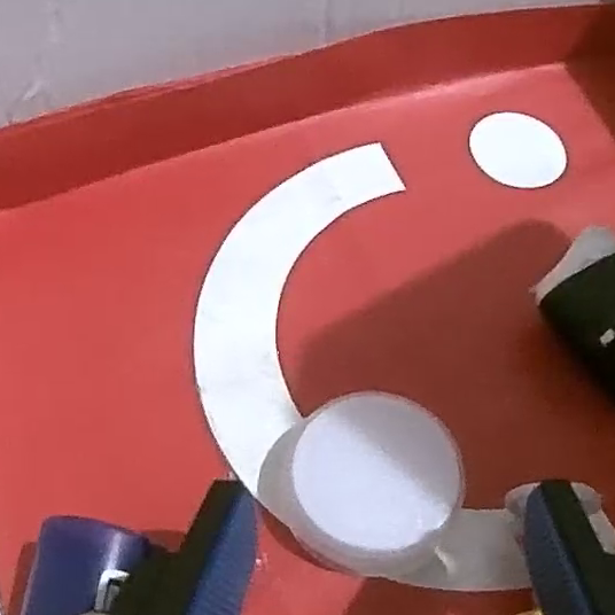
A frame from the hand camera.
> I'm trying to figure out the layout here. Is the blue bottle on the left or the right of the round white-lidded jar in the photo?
Left.
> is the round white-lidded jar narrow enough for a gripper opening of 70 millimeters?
Yes.
